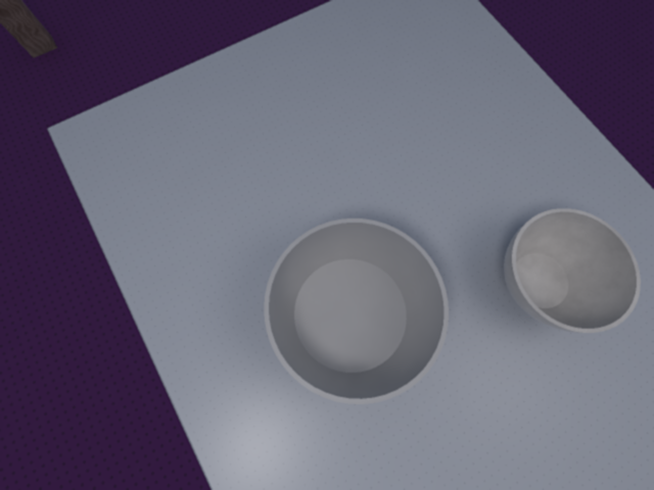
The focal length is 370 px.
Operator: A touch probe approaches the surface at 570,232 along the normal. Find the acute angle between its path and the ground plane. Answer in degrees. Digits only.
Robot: 22
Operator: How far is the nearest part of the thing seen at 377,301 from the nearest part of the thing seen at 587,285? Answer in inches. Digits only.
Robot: 2.8
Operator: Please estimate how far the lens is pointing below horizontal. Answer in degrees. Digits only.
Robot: 73
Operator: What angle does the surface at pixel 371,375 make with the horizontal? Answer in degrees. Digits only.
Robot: 68
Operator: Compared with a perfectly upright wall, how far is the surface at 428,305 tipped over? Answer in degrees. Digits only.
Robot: 13
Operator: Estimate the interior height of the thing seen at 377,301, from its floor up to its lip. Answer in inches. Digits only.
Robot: 2.8
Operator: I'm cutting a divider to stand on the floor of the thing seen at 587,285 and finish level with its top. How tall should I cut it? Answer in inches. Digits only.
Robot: 2.3
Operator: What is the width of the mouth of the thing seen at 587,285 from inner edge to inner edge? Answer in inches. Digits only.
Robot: 4.5
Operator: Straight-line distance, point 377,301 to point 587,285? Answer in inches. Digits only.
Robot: 8.7
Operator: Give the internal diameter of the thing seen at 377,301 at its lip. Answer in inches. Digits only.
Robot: 6.1
